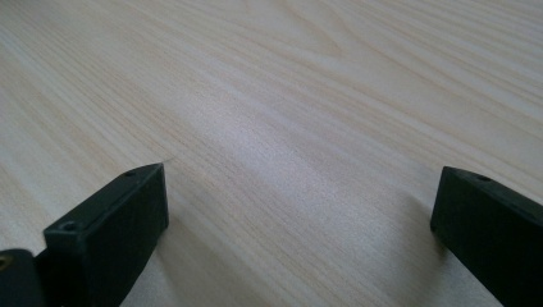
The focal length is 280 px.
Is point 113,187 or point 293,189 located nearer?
point 113,187

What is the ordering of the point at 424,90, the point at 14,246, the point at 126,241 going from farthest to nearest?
the point at 424,90
the point at 14,246
the point at 126,241

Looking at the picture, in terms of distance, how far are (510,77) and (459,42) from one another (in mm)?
28

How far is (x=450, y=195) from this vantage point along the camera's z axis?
0.076 metres

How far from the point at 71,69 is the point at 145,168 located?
3.66 inches

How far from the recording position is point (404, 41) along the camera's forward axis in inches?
5.49

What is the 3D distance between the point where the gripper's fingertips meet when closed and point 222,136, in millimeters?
32

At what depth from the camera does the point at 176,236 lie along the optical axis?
0.314ft

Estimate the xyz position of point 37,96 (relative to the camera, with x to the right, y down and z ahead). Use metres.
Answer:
(-0.104, -0.025, 0.123)

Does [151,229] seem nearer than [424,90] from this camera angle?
Yes

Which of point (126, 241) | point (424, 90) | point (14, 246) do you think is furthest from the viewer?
point (424, 90)

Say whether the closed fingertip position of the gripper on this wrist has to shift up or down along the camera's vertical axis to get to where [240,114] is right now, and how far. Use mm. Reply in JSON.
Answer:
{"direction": "up", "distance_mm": 23}

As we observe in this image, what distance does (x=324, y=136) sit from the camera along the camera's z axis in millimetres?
114

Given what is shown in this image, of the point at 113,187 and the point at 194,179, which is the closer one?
the point at 113,187

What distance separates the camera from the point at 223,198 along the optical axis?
10.2cm

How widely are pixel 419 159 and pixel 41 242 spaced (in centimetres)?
13.9

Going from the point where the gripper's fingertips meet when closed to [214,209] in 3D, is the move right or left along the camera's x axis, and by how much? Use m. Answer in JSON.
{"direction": "left", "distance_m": 0.029}

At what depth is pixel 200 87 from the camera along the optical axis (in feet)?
0.411

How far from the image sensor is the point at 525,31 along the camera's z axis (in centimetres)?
14.3

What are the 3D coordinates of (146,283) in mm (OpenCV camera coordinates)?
(-40, 42, 89)

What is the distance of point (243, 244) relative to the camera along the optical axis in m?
0.094

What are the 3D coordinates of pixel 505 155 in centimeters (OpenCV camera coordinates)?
(9.3, 0.1, 11.0)

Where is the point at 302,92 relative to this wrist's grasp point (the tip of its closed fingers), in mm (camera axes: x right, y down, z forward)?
(5, -34, 12)

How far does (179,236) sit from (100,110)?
6.8 centimetres

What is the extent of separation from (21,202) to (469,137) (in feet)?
0.573

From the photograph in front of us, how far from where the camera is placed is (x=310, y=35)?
141mm

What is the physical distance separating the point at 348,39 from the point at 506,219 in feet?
0.355
